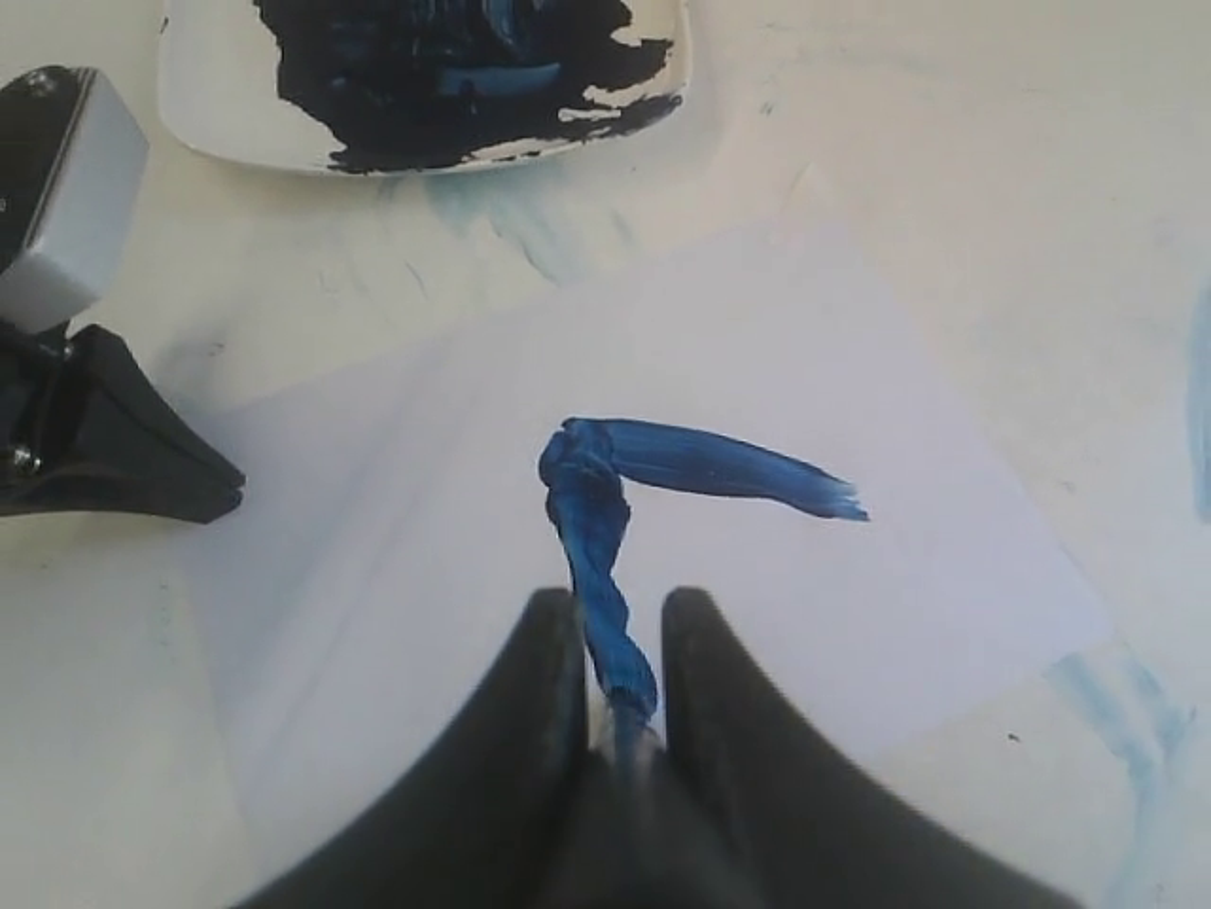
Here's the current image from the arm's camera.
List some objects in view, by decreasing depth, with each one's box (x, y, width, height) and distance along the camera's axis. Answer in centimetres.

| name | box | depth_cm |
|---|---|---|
| white plate | [159, 0, 532, 176] | 42.7 |
| white paper sheet | [187, 223, 922, 652] | 34.6 |

